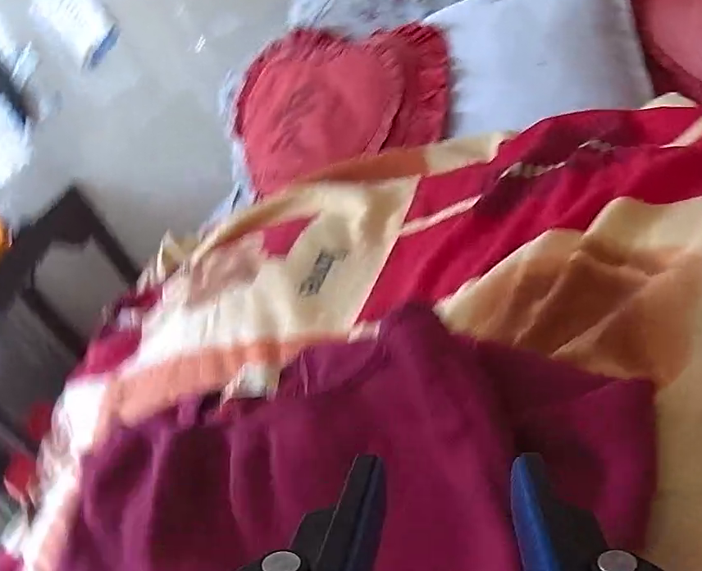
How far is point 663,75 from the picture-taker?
1.893ft

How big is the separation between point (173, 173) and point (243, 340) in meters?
1.369

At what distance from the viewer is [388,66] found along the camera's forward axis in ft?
2.238

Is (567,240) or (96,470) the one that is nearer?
(567,240)

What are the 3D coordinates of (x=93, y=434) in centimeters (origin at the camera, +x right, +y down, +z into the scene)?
(-27.4, 14.3, 46.2)

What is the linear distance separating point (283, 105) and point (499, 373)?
2.395 feet

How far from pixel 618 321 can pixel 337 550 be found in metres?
0.177

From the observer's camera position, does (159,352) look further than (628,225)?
Yes

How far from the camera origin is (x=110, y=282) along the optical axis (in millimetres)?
1980

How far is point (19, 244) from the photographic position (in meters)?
1.454

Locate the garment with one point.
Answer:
(413, 444)

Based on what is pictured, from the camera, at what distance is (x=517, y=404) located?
7.29 inches

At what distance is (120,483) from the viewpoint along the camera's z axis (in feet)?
1.017

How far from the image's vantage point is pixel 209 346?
41.2cm

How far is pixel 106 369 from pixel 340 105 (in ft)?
1.594

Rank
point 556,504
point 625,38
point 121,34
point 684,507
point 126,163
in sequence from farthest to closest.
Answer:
point 126,163, point 121,34, point 625,38, point 684,507, point 556,504

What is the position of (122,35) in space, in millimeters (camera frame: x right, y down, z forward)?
(-719, -755, 1286)

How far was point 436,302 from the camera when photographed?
0.985ft
